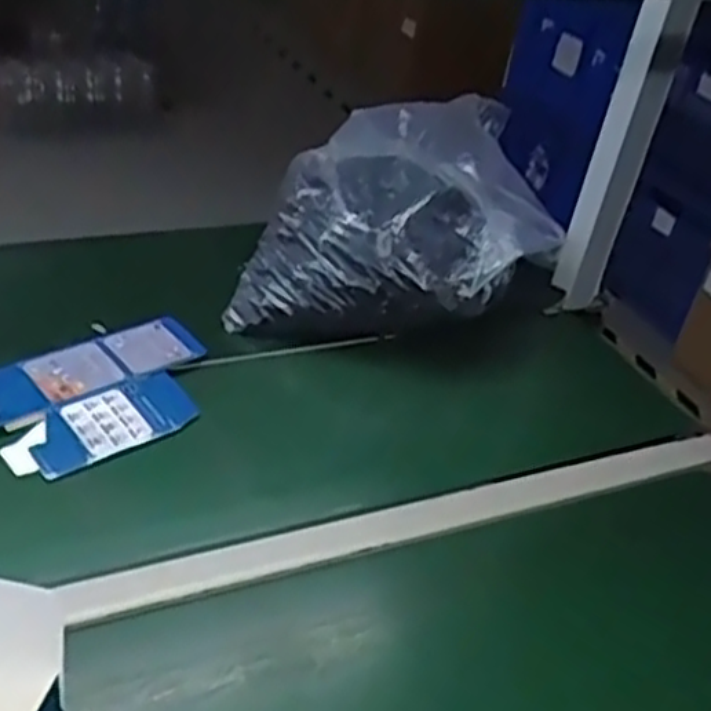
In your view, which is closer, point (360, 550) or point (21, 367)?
point (360, 550)

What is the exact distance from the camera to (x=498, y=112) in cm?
116.5

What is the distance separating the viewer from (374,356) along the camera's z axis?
1.06m

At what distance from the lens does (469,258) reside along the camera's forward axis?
101.0 cm

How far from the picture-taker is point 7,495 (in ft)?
2.62

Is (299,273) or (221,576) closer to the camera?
(221,576)

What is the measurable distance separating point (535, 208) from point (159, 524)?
0.58 m

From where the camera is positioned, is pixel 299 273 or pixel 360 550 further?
pixel 299 273

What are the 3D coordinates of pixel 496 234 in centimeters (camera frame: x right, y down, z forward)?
(15.7, -13.4, 103.5)

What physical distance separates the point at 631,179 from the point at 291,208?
0.40 m

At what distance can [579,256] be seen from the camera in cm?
115.7

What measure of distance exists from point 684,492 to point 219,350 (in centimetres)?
50.9

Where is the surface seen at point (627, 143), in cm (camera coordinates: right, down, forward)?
(30.7, -23.9, 104.6)

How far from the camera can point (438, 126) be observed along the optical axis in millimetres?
1122

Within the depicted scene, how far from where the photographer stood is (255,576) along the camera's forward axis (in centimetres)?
77.1

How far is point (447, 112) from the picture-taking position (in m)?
1.13

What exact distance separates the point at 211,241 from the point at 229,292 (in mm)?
70

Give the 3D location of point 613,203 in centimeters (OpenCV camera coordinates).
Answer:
(30.9, -18.2, 111.1)

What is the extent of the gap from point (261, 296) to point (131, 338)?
0.480 ft

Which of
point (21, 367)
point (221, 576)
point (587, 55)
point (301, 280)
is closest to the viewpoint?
point (221, 576)

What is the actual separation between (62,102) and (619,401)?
6.680ft

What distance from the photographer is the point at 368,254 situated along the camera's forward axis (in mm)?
987

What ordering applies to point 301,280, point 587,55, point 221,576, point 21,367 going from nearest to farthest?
point 221,576, point 21,367, point 301,280, point 587,55
